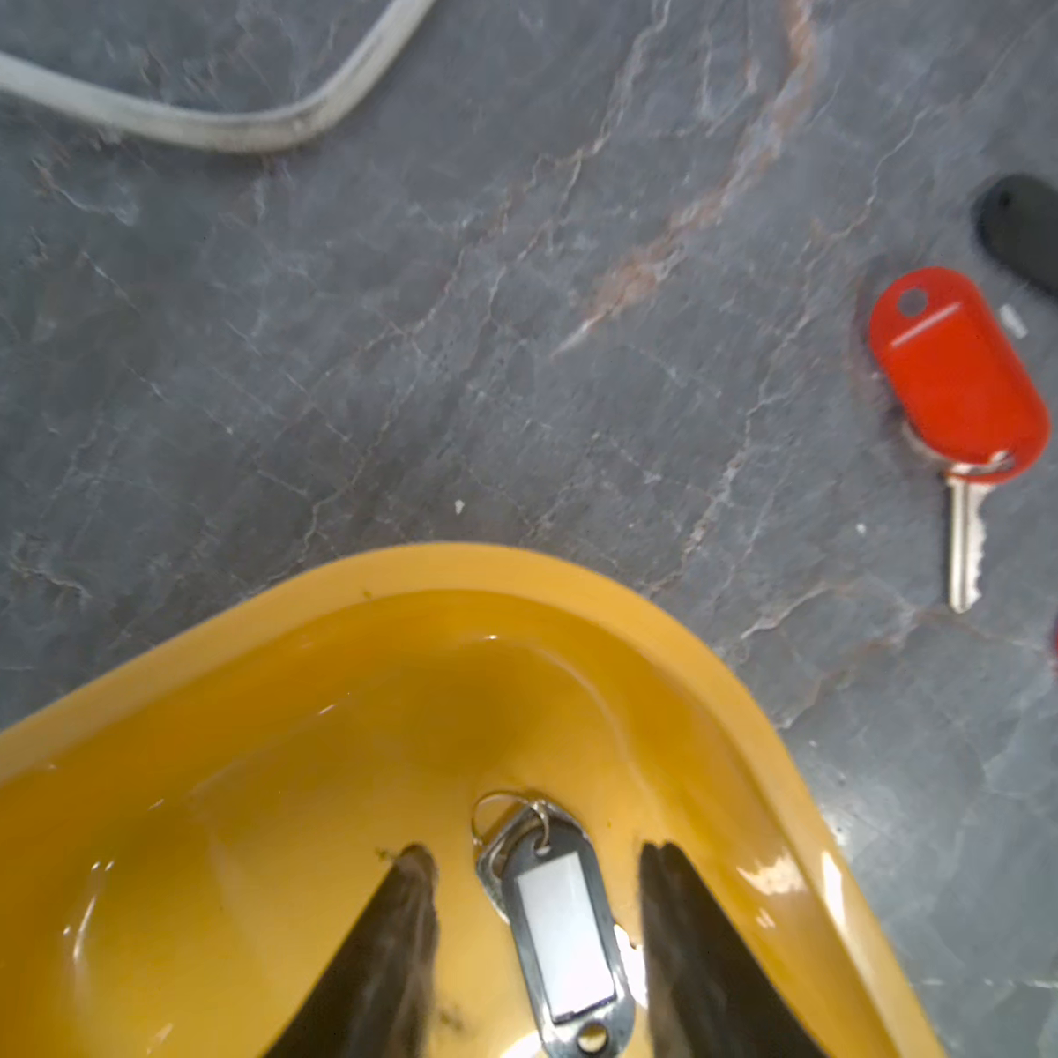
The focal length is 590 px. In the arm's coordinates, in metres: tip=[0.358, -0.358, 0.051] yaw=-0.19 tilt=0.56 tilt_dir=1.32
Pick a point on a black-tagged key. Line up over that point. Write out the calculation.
Black-tagged key: at (1045, 236)
Going straight down, the gripper lands at: (530, 785)
Gap right in the picture ≈ 0.128 m
Gap up in the picture ≈ 0.121 m
Picture right, in the arm's axes = (cos(yaw), sin(yaw)) = (cos(-0.19), sin(-0.19)) = (0.982, -0.189)
Picture up, in the arm's axes = (-sin(yaw), cos(yaw)) = (0.189, 0.982)
Move = gap right * picture right + gap up * picture up = 0.128 * (0.982, -0.189) + 0.121 * (0.189, 0.982) = (0.149, 0.095) m
Goal = tip + move = (0.358, -0.358) + (0.149, 0.095) = (0.507, -0.263) m
Length of the move = sqrt(0.149^2 + 0.095^2) = 0.177 m
Lined up before the move (within 0.02 m)? 0.177 >= 0.02, so no
